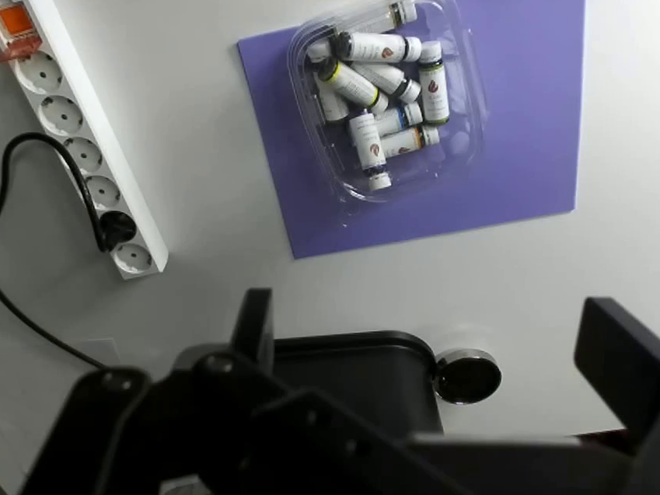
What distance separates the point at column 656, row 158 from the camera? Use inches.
Around 24.7 inches
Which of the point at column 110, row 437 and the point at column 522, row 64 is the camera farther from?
The point at column 522, row 64
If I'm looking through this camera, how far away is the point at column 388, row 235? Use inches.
Around 26.3 inches
